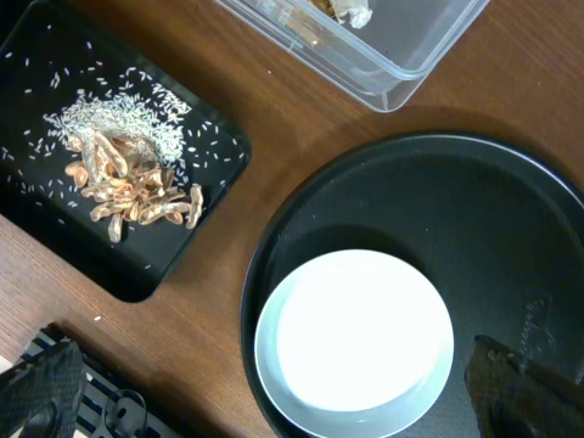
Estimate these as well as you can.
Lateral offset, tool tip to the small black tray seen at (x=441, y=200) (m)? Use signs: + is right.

0.156

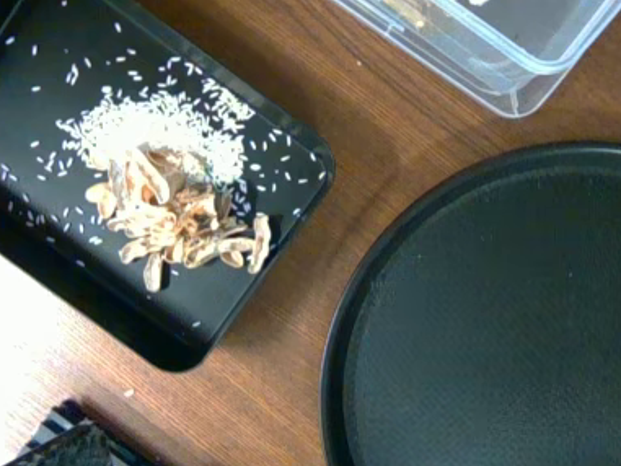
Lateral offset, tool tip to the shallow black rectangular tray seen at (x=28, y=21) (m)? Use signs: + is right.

-0.246

